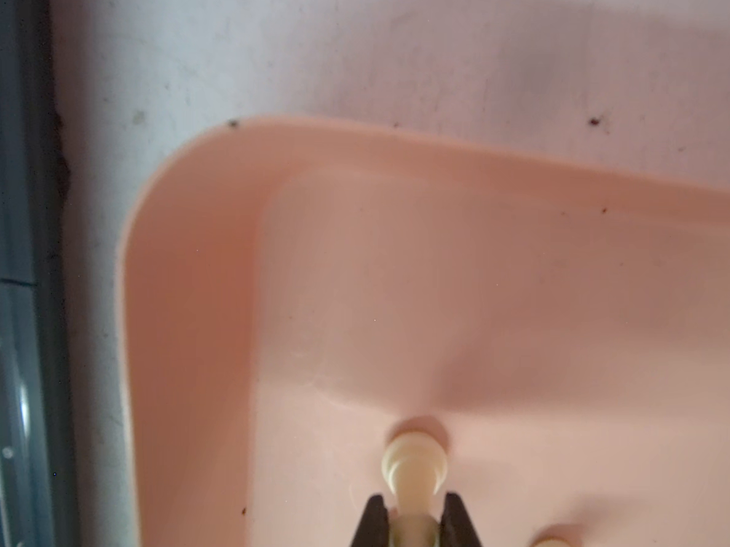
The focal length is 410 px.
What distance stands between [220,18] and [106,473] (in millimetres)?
122

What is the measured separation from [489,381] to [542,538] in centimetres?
5.7

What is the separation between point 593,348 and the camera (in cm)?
10.6

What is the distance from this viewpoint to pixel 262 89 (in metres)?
0.099

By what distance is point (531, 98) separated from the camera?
94 millimetres

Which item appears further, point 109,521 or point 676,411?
point 109,521

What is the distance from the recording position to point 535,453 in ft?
0.381

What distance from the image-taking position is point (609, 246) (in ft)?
0.324

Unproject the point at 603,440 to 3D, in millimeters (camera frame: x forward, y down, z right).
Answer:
(113, 46, 70)

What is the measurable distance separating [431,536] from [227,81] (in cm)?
10.3

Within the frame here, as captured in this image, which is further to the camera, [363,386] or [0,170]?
[363,386]

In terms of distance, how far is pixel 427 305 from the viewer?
107 mm

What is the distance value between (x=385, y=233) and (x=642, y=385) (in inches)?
3.25

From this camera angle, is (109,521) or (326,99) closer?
(326,99)

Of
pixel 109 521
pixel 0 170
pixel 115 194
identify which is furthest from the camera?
pixel 109 521

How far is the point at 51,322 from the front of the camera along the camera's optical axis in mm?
99

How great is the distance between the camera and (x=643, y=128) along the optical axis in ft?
0.304

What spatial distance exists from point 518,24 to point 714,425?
0.117 metres

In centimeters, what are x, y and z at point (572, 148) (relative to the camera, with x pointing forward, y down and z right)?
(9.5, -2.8, 5.0)

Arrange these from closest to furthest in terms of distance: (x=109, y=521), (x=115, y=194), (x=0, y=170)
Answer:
(x=0, y=170) < (x=115, y=194) < (x=109, y=521)

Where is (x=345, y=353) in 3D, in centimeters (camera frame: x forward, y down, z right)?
(11.2, 2.0, -0.5)

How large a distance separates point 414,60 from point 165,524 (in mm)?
107

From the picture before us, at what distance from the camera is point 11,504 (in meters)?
0.111
